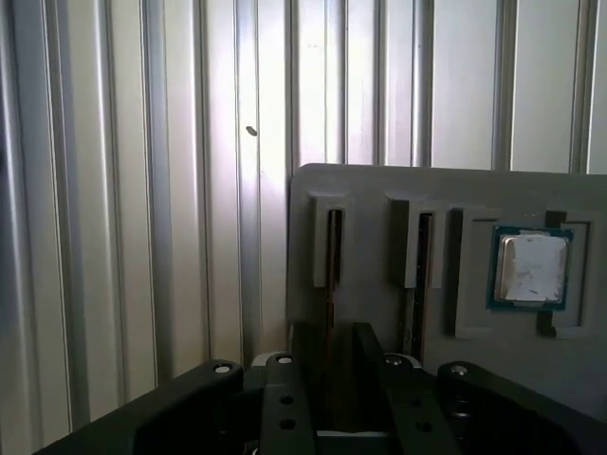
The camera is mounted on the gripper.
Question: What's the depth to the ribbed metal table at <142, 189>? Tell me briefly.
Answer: Somewhere near 16.6 cm.

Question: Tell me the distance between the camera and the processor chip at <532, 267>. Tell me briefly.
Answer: Roughly 16.2 cm.

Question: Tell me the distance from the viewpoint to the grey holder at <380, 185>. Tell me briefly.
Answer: It's about 16.5 cm away.

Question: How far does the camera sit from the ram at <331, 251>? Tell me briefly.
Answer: The ram at <331, 251> sits about 14.6 cm away.

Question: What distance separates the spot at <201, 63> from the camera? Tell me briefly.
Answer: Roughly 16.4 cm.

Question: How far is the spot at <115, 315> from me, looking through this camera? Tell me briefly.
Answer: 17.0 cm.

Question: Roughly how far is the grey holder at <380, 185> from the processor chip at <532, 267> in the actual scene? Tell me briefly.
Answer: About 7.5 cm.

